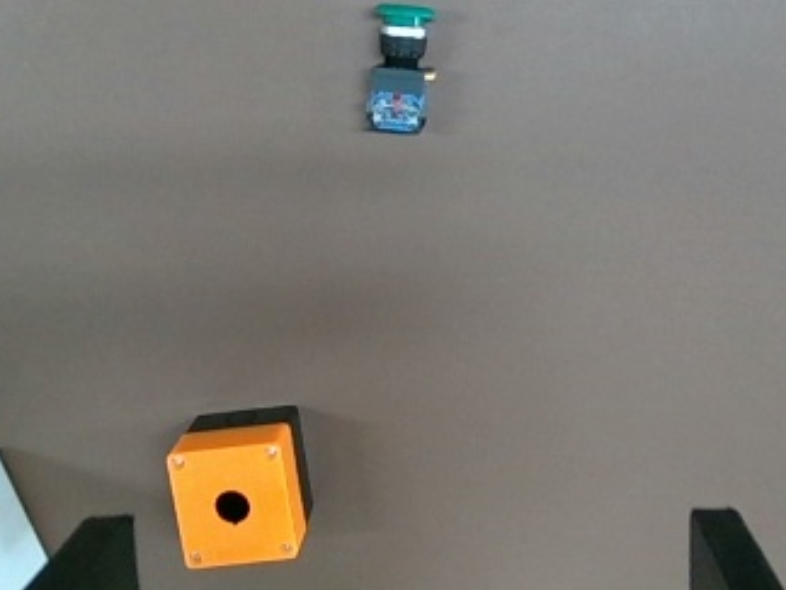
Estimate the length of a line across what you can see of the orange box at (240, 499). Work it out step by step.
Actual span ≈ 9.4 cm
Opposite edges: (231, 414), (248, 561)
Span in the image = sqrt((248 - 231)^2 + (561 - 414)^2) = 148 px
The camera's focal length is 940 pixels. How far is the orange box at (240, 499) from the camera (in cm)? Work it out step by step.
Depth = focal length * actual span / span in the image = 940 * 9.4 / 148 = 59.7 cm
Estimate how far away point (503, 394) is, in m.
0.642
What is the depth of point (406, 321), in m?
0.634
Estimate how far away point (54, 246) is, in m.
0.626
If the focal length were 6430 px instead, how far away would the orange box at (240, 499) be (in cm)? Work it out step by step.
Depth = focal length * actual span / span in the image = 6430 * 9.4 / 148 = 408.4 cm
